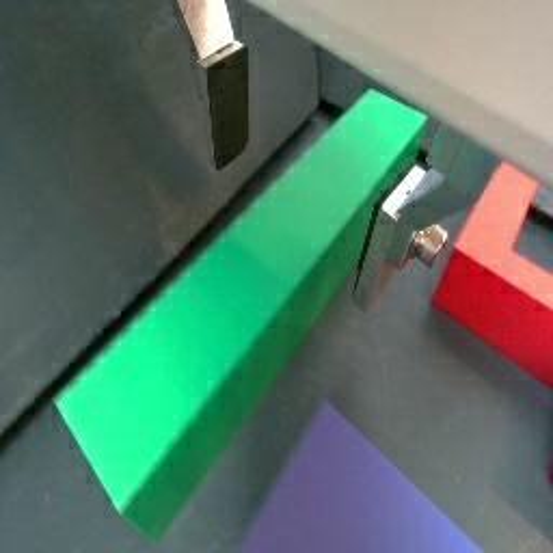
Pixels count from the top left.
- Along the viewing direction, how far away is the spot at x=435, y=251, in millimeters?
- Around 118 mm
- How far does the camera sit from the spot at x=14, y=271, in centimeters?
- Around 13.6 cm
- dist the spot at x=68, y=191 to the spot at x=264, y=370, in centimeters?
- Around 10.5 cm
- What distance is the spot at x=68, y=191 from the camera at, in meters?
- Around 0.148 m
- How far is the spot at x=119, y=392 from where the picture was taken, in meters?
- Around 0.109 m
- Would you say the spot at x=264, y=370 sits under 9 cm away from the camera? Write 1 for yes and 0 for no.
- 0
